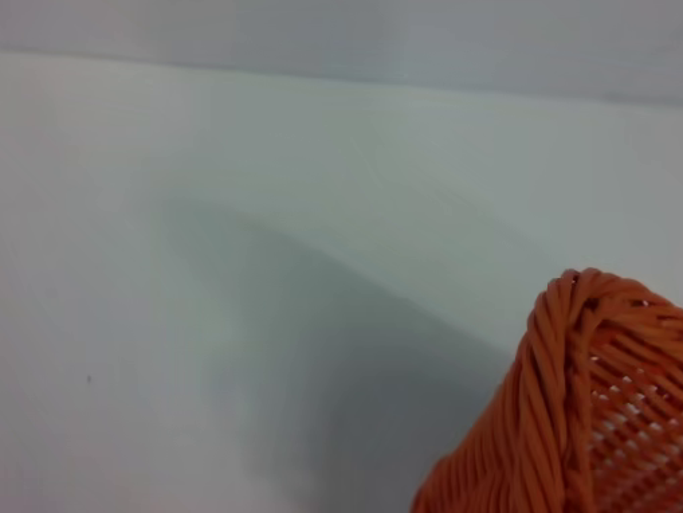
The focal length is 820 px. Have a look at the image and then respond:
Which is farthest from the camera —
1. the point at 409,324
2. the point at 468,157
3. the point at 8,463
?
the point at 468,157

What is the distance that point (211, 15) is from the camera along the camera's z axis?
33.7 centimetres

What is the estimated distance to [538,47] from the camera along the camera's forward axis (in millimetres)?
439

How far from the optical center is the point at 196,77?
1.172ft

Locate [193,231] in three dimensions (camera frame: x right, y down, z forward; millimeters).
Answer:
(-57, -10, 312)

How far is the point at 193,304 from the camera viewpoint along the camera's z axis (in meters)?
0.294

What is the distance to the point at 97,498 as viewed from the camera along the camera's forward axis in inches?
9.48

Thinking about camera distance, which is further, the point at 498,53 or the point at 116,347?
the point at 498,53

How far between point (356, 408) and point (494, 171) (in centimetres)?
17.4

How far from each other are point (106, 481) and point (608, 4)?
0.333m

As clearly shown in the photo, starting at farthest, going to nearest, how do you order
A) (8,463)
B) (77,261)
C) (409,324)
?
1. (409,324)
2. (77,261)
3. (8,463)

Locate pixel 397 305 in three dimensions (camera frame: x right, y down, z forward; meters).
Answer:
(0.024, 0.021, 0.343)

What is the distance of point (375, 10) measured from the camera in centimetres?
36.9

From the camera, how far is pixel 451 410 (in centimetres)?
32.8

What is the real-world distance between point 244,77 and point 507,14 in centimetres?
13.2

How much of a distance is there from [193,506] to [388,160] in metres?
0.197

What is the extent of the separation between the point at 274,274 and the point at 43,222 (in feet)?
0.288

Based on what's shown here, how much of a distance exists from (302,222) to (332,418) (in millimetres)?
87

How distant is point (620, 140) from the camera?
0.505 meters

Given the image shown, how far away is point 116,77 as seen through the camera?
1.099 ft

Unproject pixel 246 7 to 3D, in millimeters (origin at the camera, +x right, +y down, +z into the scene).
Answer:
(-39, -102, 340)

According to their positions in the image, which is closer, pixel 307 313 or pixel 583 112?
pixel 307 313
